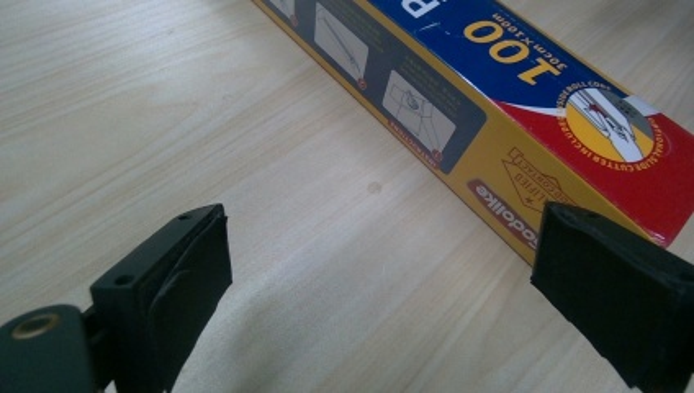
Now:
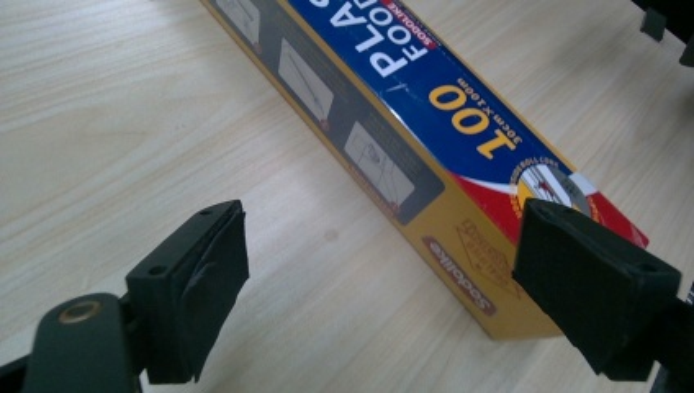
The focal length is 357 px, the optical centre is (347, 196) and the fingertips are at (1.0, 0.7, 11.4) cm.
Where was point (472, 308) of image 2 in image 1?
[526, 253]
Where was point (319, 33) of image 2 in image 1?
out of view
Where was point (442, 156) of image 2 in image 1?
[482, 85]
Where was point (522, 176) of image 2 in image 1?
[570, 99]
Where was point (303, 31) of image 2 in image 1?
out of view
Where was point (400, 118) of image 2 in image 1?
[435, 53]
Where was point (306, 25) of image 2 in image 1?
out of view
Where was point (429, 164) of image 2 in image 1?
[468, 95]
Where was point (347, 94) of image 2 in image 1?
[381, 41]
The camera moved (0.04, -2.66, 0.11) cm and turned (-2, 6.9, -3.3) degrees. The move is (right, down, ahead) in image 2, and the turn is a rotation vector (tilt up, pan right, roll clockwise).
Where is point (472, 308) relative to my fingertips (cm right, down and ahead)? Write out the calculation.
In image 1: (526, 253)
Lens distortion: small
Corrected for the turn = (526, 253) rotated by (2, -6.9, 3.3) degrees = (471, 246)
Shift in y = 246 - 308 = -62 px
Pixels from centre = 246 - 196 = 50 px
Depth = (focal length * move down - pixels from centre * move ahead) / shift = (357 * (-2.66) - 50 * 0.11) / (-62) = (-949.62 - 5.5) / (-62) = -955.12 / (-62) = 15.4 cm
Right of the camera = (x - centre x) * depth / focal length = (472 - 347) * 15.4 / 357 = 5.4 cm
Down from the camera = (y - centre y) * depth / focal length = (308 - 196) * 15.4 / 357 = 4.8 cm
From the fingertips = (right, down, depth) - fingertips = (5.4, 4.8, 15.4) - (1.0, 0.7, 11.4) = (4.4, 4.1, 4.0) cm
Would closing now pinch that exact spot? no
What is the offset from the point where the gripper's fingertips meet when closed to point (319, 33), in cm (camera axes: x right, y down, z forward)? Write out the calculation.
In image 1: out of view, so can't triangulate
Depth: about 13.6 cm
Right of the camera = (x - centre x) * depth / focal length = (319 - 347) * 13.6 / 357 = -1.1 cm
Down from the camera = (y - centre y) * depth / focal length = (33 - 196) * 13.6 / 357 = -6.2 cm
From the fingertips = (right, down, depth) - fingertips = (-1.1, -6.2, 13.6) - (1.0, 0.7, 11.4) = (-2.1, -6.9, 2.2) cm
Would closing now pinch that exact spot? no
